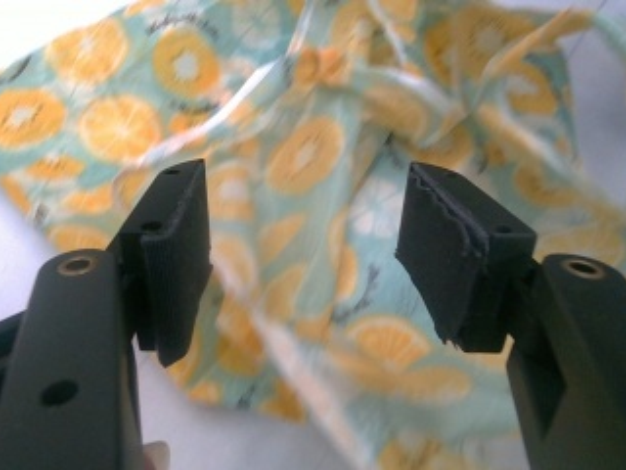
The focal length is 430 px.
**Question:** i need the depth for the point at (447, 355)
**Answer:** 8.5 in.

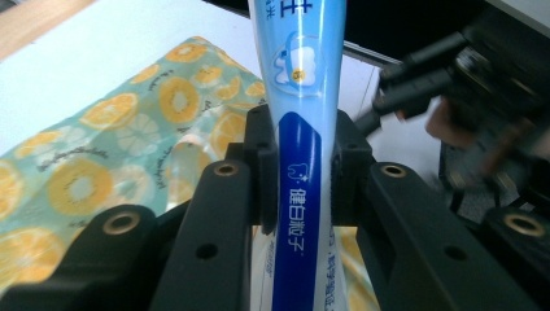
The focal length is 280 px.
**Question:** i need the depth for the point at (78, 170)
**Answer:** 9.2 in.

